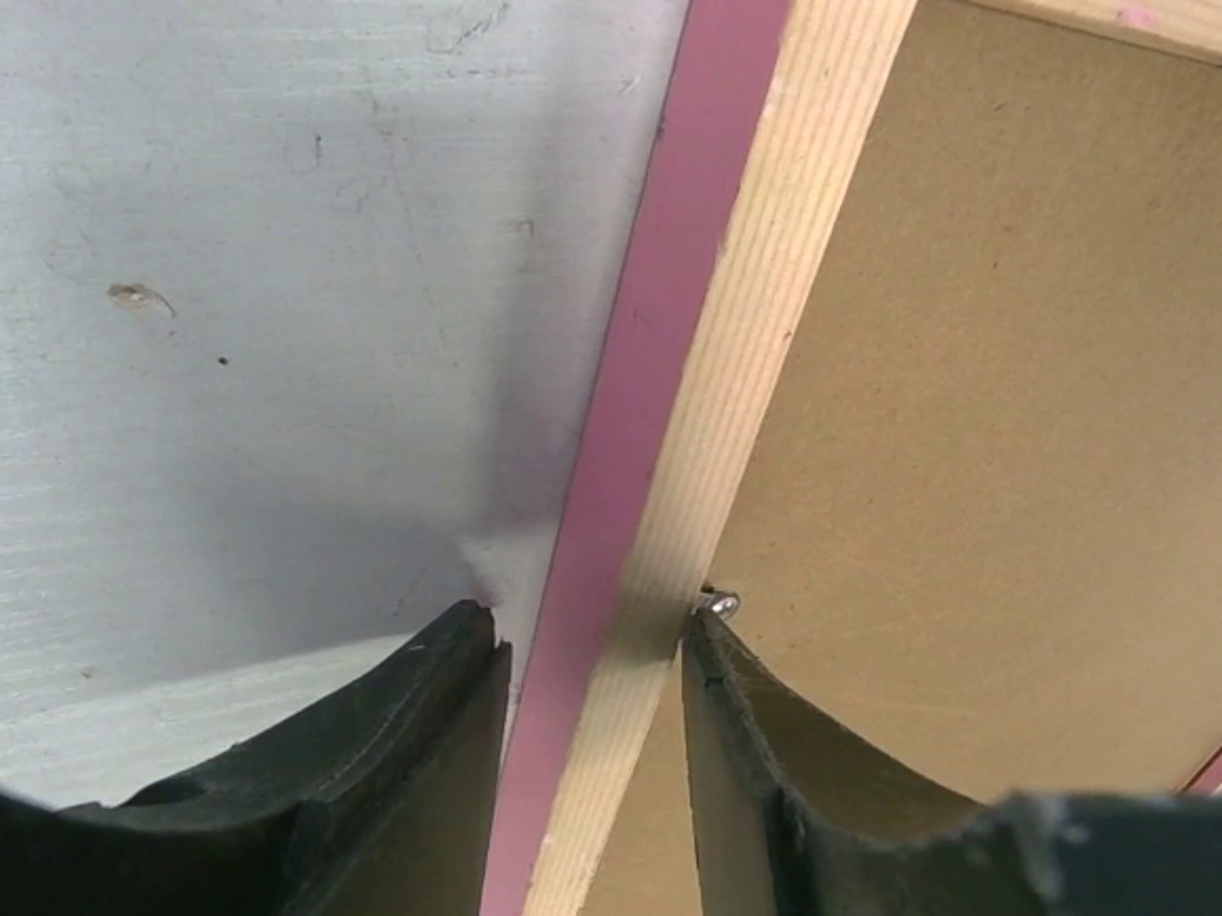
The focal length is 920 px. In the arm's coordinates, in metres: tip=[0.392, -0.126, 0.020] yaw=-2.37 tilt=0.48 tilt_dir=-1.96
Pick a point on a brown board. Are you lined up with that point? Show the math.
Brown board: pixel (1153, 359)
Where the gripper would land: (586, 621)
Offset right in the image ~ 0.119 m
Offset up in the image ~ 0.021 m
Image right, in the arm's axes = (cos(yaw), sin(yaw)) = (cos(-2.37), sin(-2.37)) = (-0.717, -0.697)
Image up, in the arm's axes = (-sin(yaw), cos(yaw)) = (0.697, -0.717)
Move = offset right * image right + offset up * image up = 0.119 * (-0.717, -0.697) + 0.021 * (0.697, -0.717) = (-0.071, -0.098) m
New position = tip + move = (0.392, -0.126) + (-0.071, -0.098) = (0.321, -0.224) m
Length of the move = sqrt((-0.071)**2 + (-0.098)**2) = 0.121 m
Lined up (within 0.02 m)? 0.121 >= 0.02, so no
